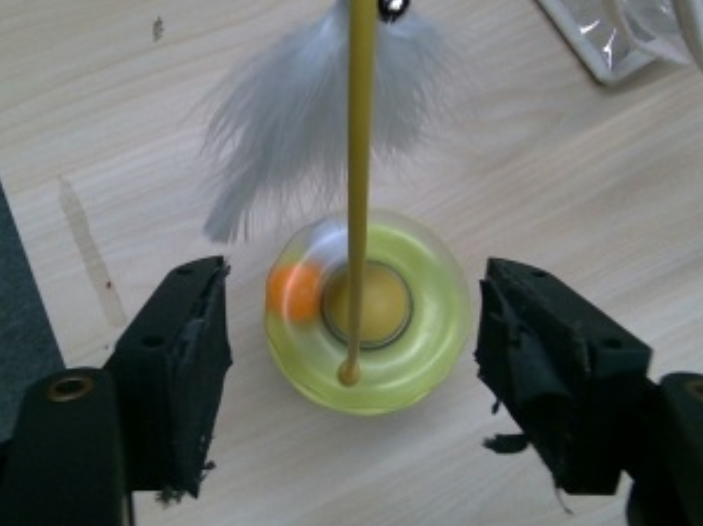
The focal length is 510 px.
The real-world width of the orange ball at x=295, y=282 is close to 0.9 inches.
